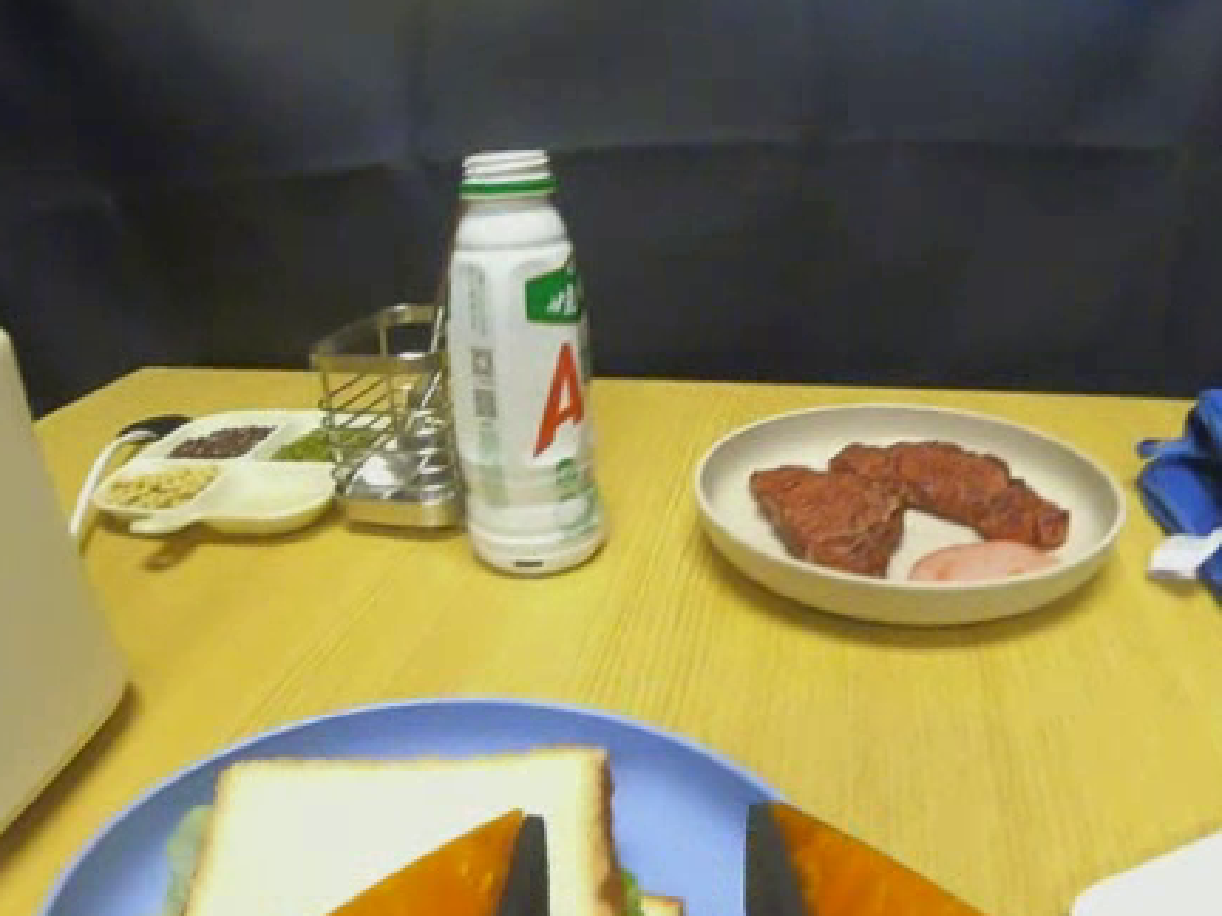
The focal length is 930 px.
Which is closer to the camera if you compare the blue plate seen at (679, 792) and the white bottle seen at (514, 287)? The blue plate.
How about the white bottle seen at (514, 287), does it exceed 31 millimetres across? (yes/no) Yes.
